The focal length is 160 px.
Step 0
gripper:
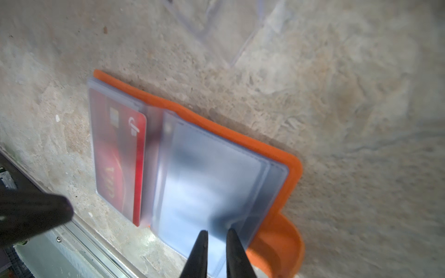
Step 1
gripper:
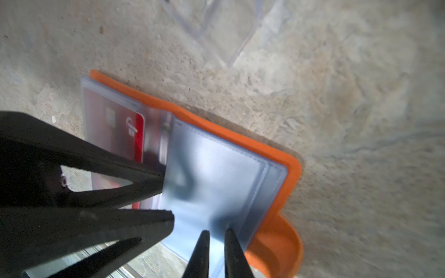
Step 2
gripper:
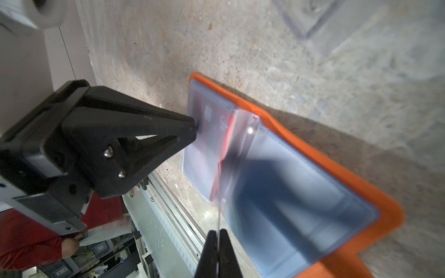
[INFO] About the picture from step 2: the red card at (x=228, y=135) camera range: 0.12 m
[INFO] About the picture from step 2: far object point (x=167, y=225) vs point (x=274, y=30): point (x=167, y=225)
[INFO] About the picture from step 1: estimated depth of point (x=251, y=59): 0.07 m
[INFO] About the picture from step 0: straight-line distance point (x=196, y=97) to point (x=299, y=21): 0.05 m
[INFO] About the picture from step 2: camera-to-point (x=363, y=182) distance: 0.07 m
